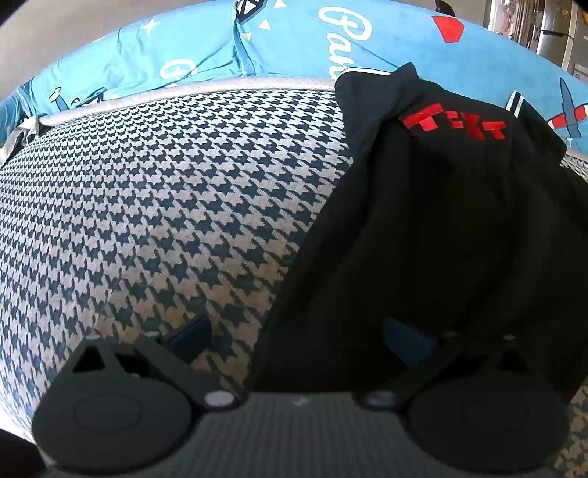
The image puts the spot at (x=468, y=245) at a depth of 16 cm.
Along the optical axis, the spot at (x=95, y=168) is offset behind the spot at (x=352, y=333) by 13 cm.
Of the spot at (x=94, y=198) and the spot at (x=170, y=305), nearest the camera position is the spot at (x=170, y=305).
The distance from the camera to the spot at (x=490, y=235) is 17 cm.
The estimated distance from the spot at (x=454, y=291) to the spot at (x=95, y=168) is 40 cm.
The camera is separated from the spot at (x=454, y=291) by 15 cm.
